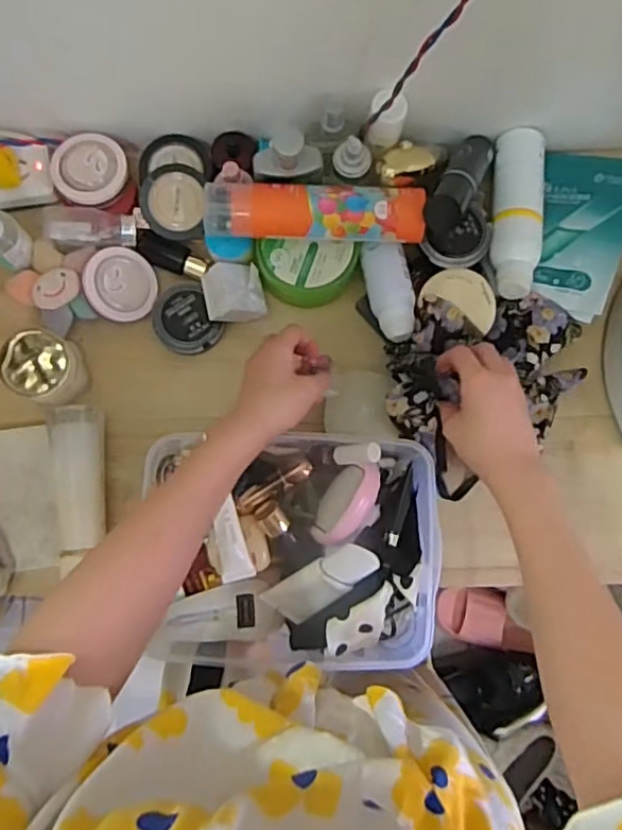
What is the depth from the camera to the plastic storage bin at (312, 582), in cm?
60.2
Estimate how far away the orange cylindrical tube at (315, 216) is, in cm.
60.8
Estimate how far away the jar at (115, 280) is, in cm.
64.2
